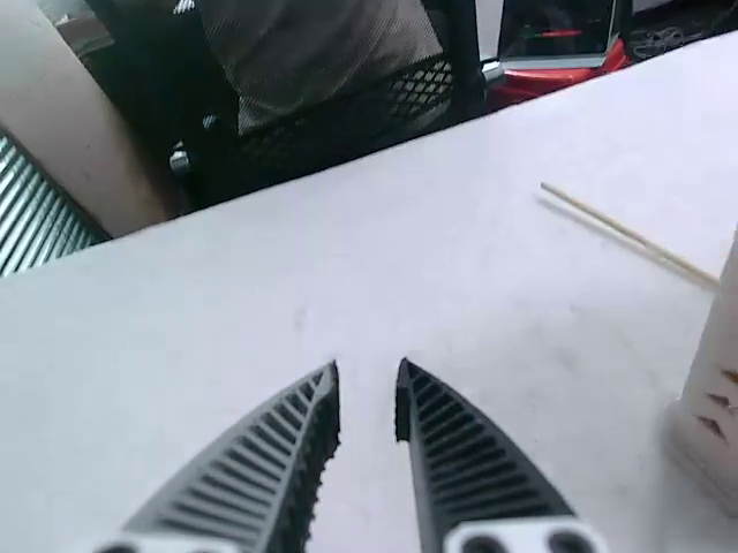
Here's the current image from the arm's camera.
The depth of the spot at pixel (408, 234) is 33 centimeters.
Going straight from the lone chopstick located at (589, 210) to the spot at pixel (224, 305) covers 23 centimeters.
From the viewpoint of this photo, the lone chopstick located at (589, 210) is 31 centimeters away.
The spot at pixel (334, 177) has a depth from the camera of 39 centimeters.
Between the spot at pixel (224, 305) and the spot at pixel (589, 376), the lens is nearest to the spot at pixel (589, 376).
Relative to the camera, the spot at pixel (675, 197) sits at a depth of 30 centimeters.
